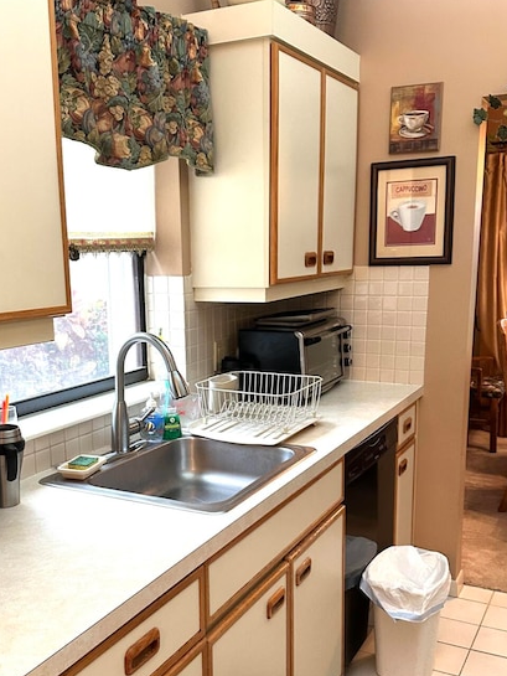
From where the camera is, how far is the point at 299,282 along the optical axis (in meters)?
2.74

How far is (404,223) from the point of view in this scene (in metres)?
3.17

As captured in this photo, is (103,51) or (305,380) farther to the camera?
(305,380)

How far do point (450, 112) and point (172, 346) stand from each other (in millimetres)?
1425

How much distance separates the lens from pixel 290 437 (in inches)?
90.3

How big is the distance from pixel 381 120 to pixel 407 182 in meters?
0.27

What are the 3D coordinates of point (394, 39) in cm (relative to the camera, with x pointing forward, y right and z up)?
(311, 54, 114)

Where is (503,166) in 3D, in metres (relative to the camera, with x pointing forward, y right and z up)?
(6.01, 1.86, 1.26)

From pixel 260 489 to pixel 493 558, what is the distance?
2.22m

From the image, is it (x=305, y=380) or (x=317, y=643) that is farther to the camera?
(x=305, y=380)

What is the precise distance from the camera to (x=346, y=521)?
7.96 feet

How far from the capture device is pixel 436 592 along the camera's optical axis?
2464 millimetres

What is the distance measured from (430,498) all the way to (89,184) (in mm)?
1963

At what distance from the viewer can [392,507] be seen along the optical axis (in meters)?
2.92

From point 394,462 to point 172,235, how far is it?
1.18 metres

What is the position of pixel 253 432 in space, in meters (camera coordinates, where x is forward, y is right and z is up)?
(2.32, 0.00, -0.29)

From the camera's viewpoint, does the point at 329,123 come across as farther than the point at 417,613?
Yes

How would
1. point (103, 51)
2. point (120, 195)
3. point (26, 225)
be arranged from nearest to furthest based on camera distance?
point (26, 225), point (103, 51), point (120, 195)

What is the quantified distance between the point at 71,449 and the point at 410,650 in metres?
1.33

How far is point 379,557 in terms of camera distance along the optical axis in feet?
8.51

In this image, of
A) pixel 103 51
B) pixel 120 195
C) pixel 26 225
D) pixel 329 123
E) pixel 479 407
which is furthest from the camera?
pixel 479 407

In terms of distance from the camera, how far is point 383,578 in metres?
2.51

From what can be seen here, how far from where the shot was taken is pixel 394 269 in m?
3.22
